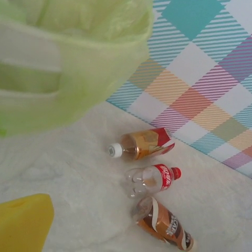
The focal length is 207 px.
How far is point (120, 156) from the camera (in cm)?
47.7
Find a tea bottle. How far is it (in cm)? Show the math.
Pixel: (141, 144)
Edges: (138, 131), (143, 157)
Span in pixels = √((143 - 138)² + (157 - 131)²) = 26 px
Physical span ≈ 6.2 cm
Distance from the camera = focal length · physical span / span in pixels = 207 · 6.2 / 26 = 49.4 cm
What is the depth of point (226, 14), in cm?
40.5
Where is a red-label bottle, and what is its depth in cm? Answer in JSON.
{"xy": [154, 180], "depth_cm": 44.1}
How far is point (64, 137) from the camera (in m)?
0.415
